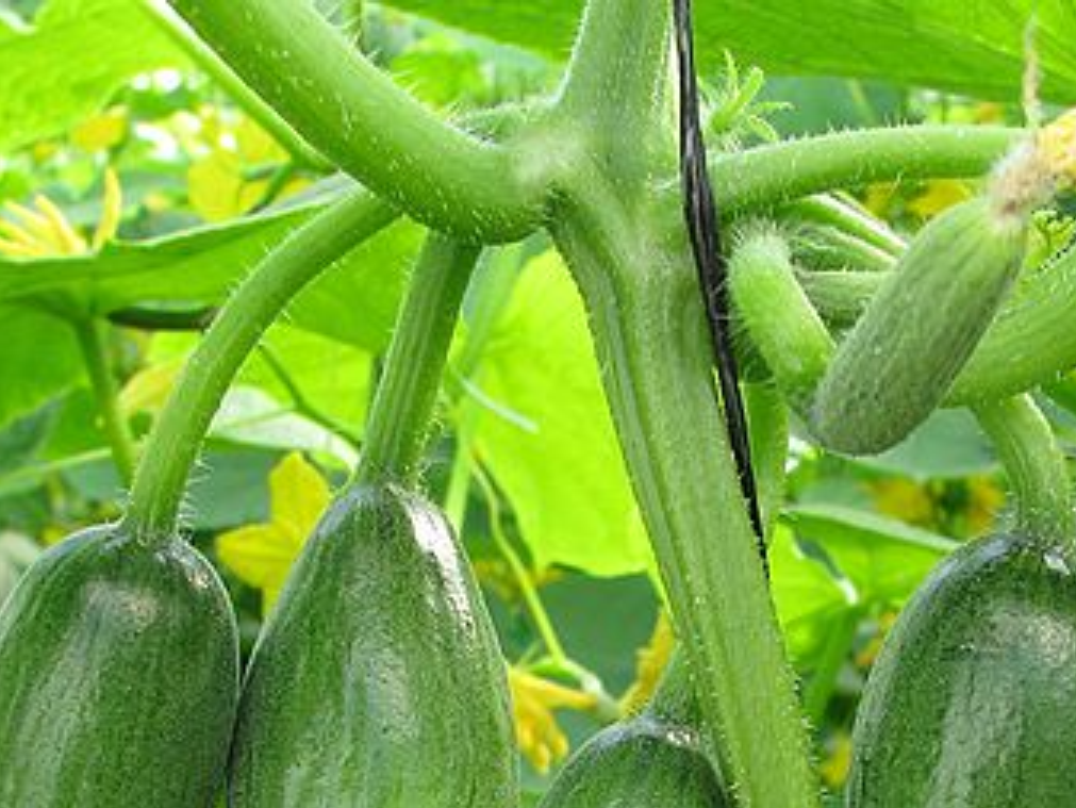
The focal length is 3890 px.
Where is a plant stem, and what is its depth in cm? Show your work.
Position in the image: (234, 349)
Endpoints: (129, 518), (349, 196)
Size in the image = √((349 - 129)² + (518 - 196)²) = 390 px
Physical size ≈ 5.3 cm
Distance = focal length · physical size / size in the image = 3890 · 5.3 / 390 = 52.9 cm
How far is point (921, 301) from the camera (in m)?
0.44
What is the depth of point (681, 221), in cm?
49.2
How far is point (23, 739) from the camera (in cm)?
52.9
